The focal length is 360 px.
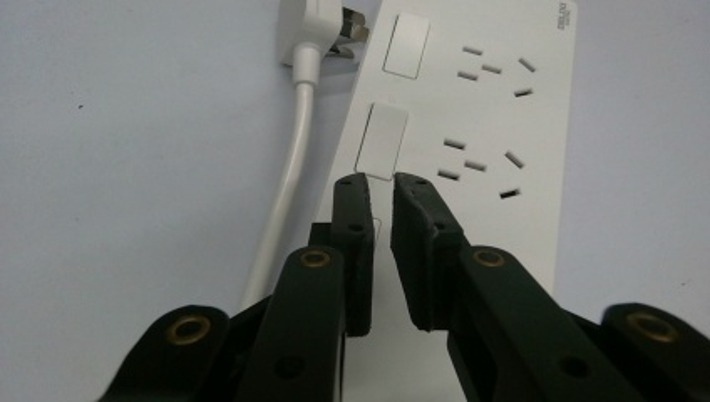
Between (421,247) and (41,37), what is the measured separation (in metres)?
0.198

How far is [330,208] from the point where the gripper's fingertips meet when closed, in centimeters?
1.7

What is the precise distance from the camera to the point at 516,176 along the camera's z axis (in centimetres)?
13.4

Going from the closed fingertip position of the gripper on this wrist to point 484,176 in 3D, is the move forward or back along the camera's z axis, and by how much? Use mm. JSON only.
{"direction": "forward", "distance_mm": 22}

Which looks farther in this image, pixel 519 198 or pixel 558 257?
pixel 558 257

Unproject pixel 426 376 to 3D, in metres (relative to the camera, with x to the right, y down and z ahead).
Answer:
(0.022, 0.054, 0.112)

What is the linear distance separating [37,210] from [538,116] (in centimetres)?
20.1

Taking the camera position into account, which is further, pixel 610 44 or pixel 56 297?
pixel 610 44

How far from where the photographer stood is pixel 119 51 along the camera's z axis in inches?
6.52

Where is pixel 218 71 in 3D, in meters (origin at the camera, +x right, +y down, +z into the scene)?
(-0.063, -0.060, 0.166)

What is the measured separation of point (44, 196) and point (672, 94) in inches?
11.39

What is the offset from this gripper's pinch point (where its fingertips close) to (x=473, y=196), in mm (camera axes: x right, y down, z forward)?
(33, -4, 19)

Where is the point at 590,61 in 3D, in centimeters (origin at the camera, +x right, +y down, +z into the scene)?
(11.9, -7.1, 18.3)

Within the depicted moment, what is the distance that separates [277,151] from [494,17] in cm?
11.0

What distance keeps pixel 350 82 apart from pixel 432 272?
11.8 cm

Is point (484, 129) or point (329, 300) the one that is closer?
point (329, 300)

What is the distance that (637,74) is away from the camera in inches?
7.17

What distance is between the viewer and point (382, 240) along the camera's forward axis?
11.0 cm

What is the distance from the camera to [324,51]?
151 millimetres

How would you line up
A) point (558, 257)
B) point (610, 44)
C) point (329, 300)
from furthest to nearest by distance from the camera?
point (610, 44) → point (558, 257) → point (329, 300)

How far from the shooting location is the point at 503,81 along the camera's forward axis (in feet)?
0.479

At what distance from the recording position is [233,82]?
0.542 ft

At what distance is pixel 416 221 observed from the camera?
0.275ft

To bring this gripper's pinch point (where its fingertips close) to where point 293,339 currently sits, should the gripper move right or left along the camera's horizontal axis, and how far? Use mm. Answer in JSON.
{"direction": "left", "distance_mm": 19}

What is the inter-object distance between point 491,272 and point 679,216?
5.92 inches

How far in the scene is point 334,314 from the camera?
5.8 centimetres

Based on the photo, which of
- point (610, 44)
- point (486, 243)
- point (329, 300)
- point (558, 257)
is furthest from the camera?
point (610, 44)
